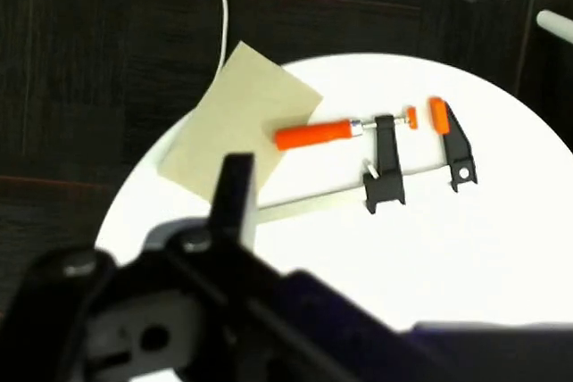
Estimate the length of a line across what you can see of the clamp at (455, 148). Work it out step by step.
Real span ≈ 9.6 cm
Endpoints: (440, 98), (466, 182)
Span in pixels = sqrt((466 - 440)^2 + (182 - 98)^2) = 88 px
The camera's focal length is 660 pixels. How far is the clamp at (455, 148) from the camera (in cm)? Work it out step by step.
Distance from the camera = focal length * real span / span in pixels = 660 * 9.6 / 88 = 72.0 cm
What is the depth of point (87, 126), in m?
1.40
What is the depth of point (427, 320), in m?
0.76
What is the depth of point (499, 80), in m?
1.49
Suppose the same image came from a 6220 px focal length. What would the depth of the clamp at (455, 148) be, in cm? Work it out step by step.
Distance from the camera = focal length * real span / span in pixels = 6220 * 9.6 / 88 = 678.5 cm
